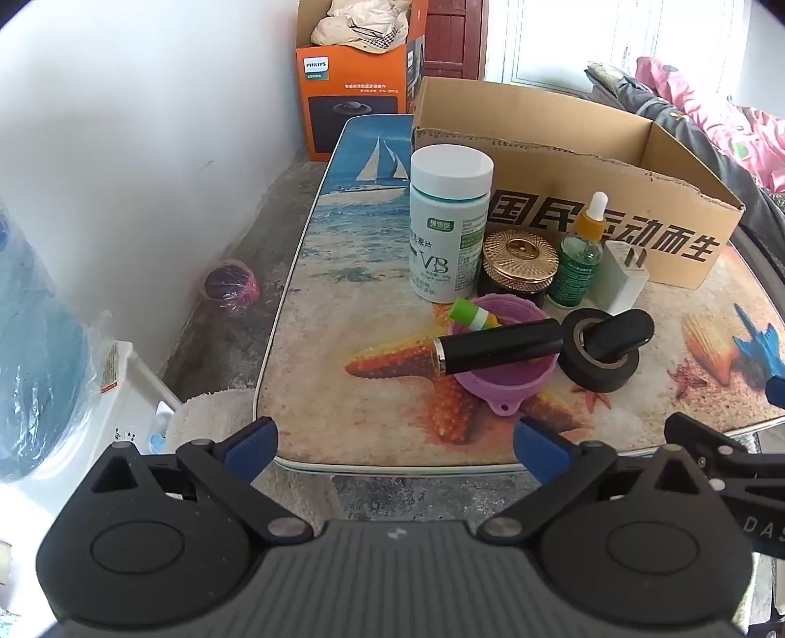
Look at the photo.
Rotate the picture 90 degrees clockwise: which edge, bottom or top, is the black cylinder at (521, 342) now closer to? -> Bottom.
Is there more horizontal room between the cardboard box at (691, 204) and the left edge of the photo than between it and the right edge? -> Yes.
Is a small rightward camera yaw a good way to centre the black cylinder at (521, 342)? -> Yes.
